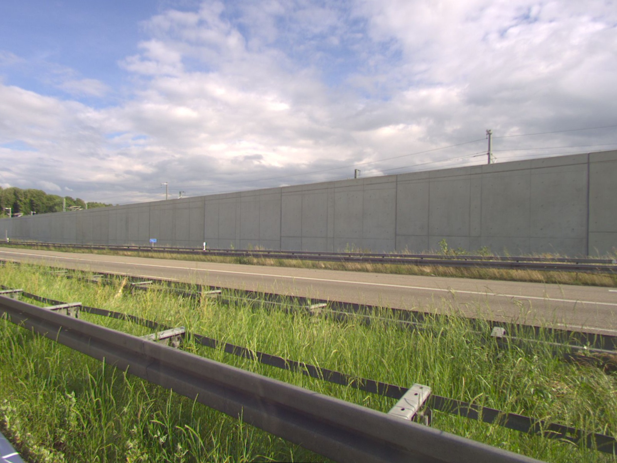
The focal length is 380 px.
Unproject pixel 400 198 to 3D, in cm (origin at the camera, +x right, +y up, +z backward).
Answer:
(599, 209, -2567)

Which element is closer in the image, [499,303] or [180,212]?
[499,303]

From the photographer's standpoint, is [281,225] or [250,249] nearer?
[250,249]

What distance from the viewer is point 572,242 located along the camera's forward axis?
2032 cm

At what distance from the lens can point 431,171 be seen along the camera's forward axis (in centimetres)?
2452

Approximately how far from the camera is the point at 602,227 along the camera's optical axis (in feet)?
64.4

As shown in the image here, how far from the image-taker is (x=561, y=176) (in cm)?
2061

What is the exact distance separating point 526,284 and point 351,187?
14.8 meters

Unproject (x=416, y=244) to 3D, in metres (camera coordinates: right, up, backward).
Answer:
(6.83, -0.77, -25.05)

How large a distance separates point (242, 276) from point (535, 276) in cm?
1179

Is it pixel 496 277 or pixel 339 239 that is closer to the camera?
pixel 496 277

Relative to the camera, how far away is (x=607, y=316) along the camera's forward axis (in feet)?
26.6

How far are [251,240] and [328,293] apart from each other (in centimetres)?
2311

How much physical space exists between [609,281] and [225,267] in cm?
1774

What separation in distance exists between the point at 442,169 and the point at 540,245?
6.65 m

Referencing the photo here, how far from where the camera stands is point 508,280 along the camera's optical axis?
634 inches

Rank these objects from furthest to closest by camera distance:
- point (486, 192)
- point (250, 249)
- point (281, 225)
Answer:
1. point (281, 225)
2. point (250, 249)
3. point (486, 192)

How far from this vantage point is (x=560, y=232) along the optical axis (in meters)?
20.6

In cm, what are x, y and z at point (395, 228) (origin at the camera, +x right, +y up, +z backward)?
(571, 17, -2583)

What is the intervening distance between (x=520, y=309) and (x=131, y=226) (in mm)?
45194

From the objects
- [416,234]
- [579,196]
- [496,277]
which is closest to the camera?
[496,277]

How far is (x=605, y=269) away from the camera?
48.2 ft

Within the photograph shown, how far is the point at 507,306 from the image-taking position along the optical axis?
9.36 meters
